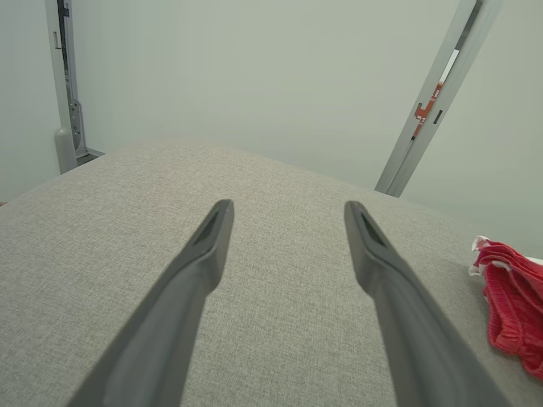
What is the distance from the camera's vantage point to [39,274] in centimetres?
22.5

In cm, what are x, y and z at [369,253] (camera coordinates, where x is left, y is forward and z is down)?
(-2.9, 8.1, 1.5)

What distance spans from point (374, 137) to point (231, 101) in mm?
408

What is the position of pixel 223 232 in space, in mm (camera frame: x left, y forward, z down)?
(15, 91, 9)

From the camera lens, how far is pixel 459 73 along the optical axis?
2.011 ft

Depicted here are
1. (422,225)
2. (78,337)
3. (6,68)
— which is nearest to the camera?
(78,337)

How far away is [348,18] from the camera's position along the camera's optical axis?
611 millimetres

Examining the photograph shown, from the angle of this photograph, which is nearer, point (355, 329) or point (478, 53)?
point (355, 329)

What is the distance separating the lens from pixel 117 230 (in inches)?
10.94

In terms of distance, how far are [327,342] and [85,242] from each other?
0.23 m

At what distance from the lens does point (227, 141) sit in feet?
2.74

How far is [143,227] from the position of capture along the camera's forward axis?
28.7 cm

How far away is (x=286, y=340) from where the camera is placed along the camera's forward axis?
8.64 inches

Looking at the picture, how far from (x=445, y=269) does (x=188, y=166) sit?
0.37m

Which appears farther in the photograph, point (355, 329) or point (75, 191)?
point (75, 191)

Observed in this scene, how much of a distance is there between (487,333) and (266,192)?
11.39 inches

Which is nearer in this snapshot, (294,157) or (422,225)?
(422,225)

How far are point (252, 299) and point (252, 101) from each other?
635 millimetres

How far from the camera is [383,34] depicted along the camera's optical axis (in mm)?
610

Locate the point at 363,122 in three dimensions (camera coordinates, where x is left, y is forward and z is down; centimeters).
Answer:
(-24.7, 71.9, -21.7)

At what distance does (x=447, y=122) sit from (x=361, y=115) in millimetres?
212

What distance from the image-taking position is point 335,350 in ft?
0.72

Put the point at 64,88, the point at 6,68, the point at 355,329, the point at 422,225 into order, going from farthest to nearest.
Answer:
the point at 64,88
the point at 6,68
the point at 422,225
the point at 355,329
